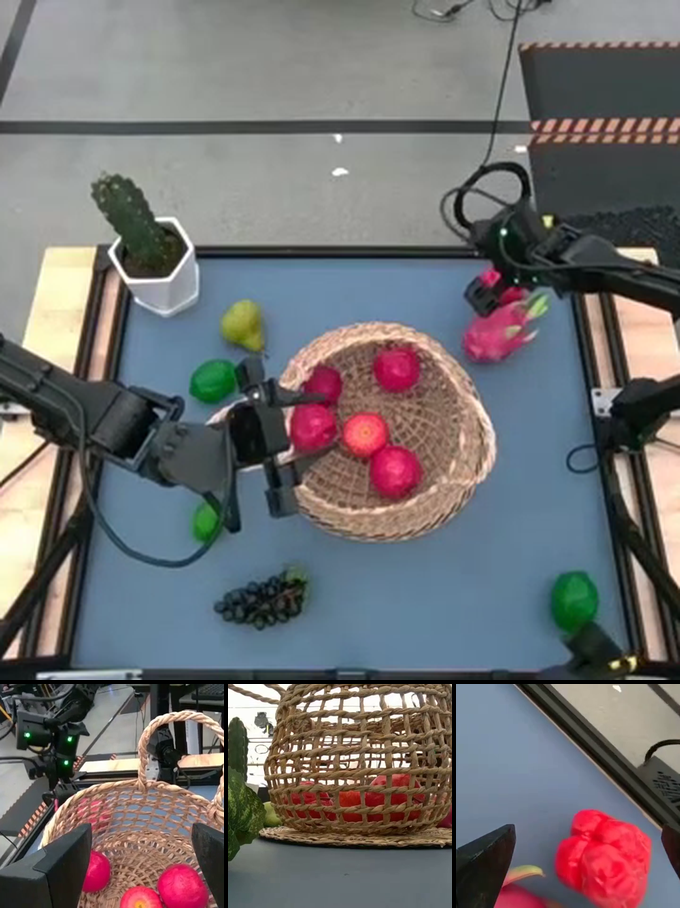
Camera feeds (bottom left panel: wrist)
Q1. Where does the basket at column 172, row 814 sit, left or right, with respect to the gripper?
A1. right

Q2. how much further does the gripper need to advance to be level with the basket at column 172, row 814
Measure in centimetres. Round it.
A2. 25 cm

